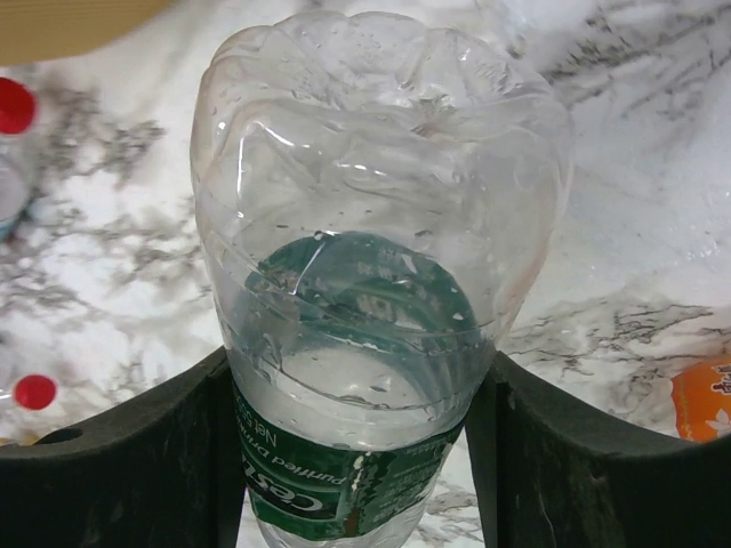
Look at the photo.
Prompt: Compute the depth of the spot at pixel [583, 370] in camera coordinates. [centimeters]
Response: Maybe 24.9 cm.

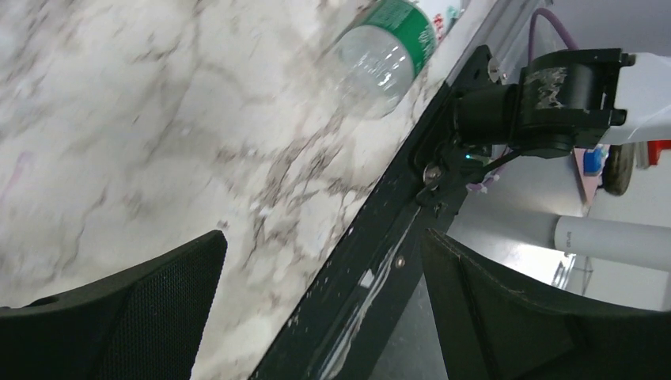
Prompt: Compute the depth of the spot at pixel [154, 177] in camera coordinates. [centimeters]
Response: Maybe 20.1 cm.

